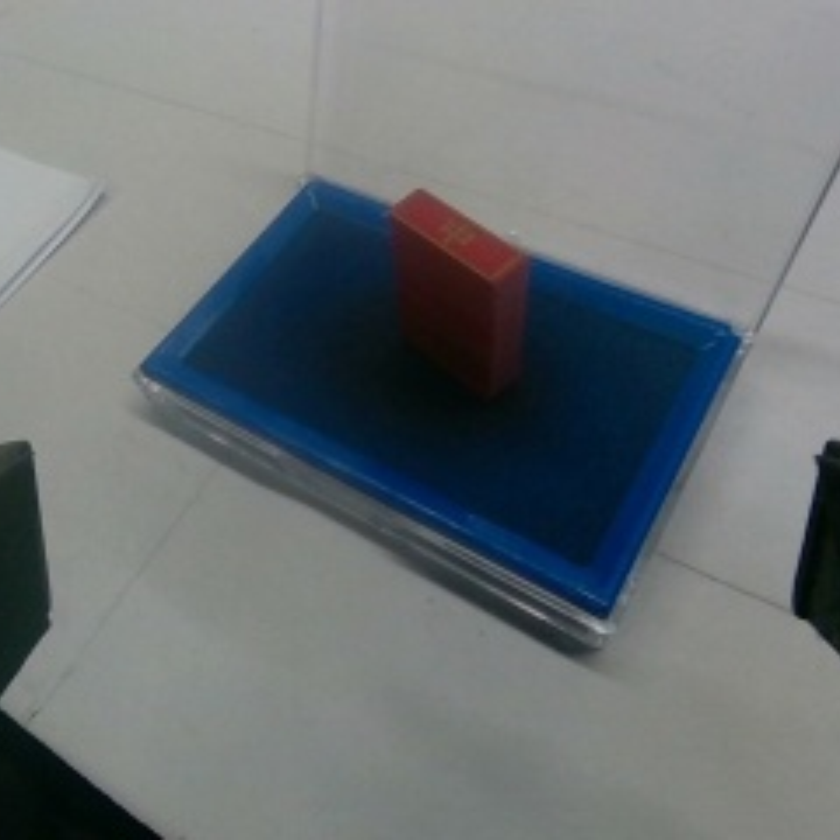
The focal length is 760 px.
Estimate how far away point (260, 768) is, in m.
0.164
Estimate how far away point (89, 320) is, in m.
0.240
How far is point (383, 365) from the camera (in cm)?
19.7
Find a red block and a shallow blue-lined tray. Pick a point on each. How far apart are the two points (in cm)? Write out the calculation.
Red block: at (460, 271), depth ≈ 16.2 cm
Shallow blue-lined tray: at (523, 481), depth ≈ 17.4 cm
Offset across the image ≈ 4.8 cm
Depth offset = 17.4 - 16.2 = 1.2 cm
Straight-line distance = √(offset across the image² + depth offset²) = √(4.8² + 1.2²) = 4.9 cm
